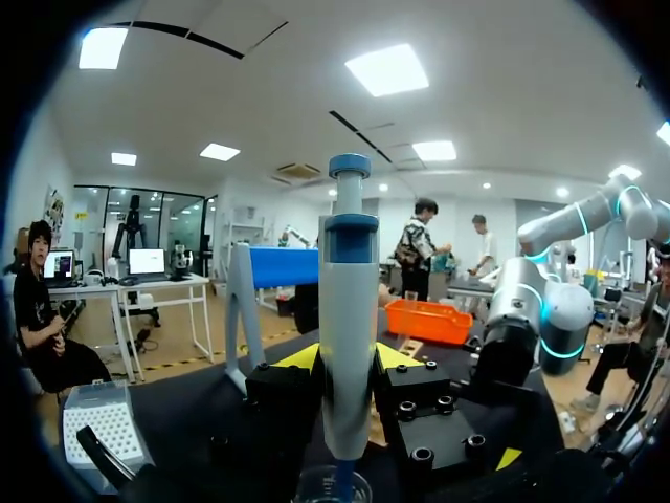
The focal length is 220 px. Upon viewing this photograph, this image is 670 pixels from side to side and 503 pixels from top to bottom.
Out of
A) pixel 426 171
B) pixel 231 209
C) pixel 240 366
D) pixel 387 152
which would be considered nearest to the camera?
pixel 240 366

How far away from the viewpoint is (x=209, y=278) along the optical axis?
4.999 m

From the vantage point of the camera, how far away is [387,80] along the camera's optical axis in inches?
56.81

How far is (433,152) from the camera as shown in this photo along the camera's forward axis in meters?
2.880

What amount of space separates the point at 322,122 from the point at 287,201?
132.96 inches

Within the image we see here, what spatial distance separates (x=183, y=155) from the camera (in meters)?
2.903

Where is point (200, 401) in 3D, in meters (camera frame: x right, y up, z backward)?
(-0.253, -0.244, -0.269)

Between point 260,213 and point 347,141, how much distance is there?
9.525 ft

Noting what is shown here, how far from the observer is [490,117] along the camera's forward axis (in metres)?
1.737

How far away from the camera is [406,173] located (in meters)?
3.880

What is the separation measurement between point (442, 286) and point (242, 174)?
4.711 metres

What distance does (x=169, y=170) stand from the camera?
3.403 meters

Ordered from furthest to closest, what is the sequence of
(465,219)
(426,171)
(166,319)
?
(465,219)
(426,171)
(166,319)

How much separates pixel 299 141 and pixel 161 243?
164.74 inches

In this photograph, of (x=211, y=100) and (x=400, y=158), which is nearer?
(x=211, y=100)

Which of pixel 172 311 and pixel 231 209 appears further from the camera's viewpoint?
pixel 231 209

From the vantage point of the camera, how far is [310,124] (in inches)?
96.89

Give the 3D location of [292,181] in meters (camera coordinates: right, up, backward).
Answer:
(-1.243, 1.889, -4.890)

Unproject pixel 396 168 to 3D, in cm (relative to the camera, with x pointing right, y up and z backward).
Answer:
(96.0, 178.0, -387.4)

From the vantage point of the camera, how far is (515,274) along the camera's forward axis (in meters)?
0.303

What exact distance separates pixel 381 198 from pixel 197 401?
613.9 centimetres

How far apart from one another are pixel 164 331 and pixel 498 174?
5.524 meters

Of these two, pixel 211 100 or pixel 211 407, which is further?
pixel 211 100
